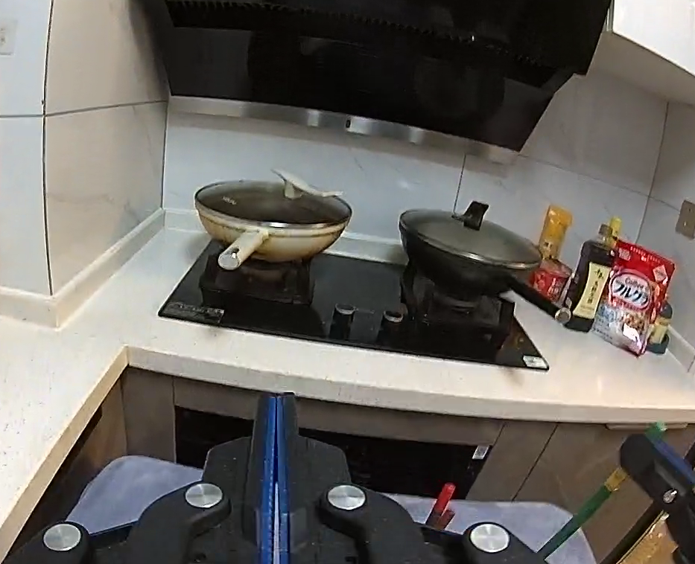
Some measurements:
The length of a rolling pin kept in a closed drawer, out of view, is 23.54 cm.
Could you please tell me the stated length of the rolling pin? The rolling pin's stated length is 23.54 cm.
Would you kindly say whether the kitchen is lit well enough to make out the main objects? Yes, the kitchen is lit well enough to make out the main objects.
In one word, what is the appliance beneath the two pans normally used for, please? Cooking
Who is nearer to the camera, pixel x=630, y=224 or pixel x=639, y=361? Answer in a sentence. Pixel x=639, y=361 is the nearer one.
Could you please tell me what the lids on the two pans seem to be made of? The lids seem to be made mostly of glass.
